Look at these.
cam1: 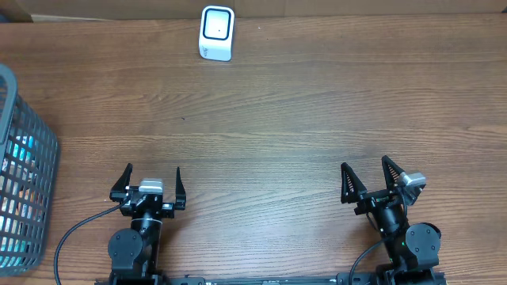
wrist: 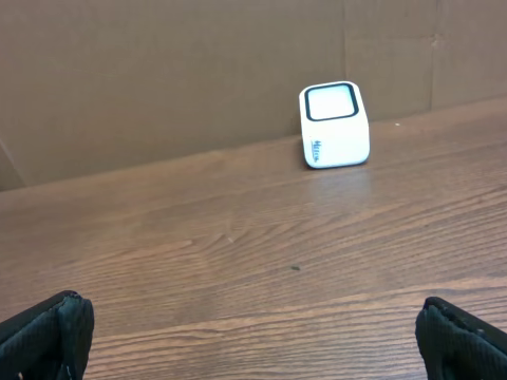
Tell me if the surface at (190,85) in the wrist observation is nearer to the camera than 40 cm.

No

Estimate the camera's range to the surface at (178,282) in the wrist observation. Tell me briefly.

Close to 35.7 cm.

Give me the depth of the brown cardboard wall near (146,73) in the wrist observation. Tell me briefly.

About 59.1 cm from the camera.

